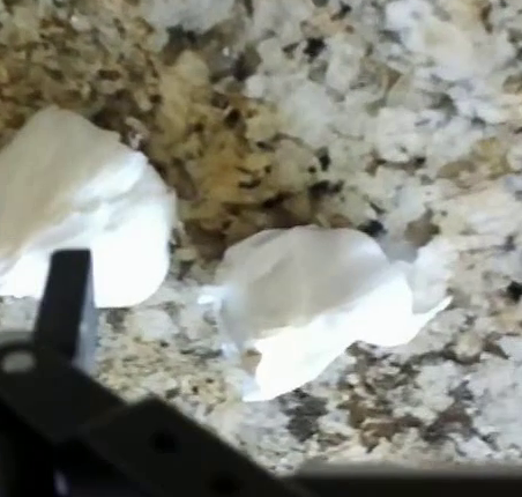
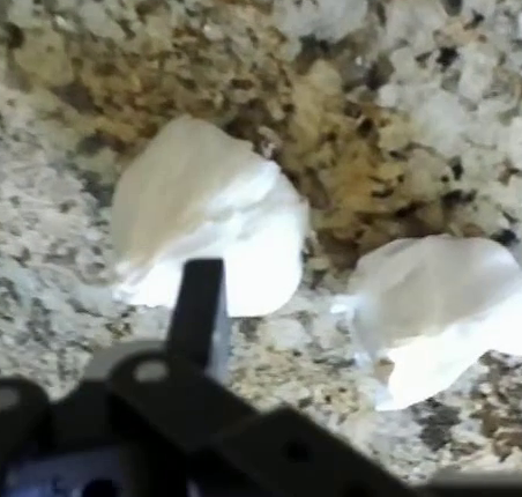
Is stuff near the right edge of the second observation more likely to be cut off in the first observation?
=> No.
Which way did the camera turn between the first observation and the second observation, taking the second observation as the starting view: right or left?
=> Right.
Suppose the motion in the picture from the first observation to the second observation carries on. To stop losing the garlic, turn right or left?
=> Right.
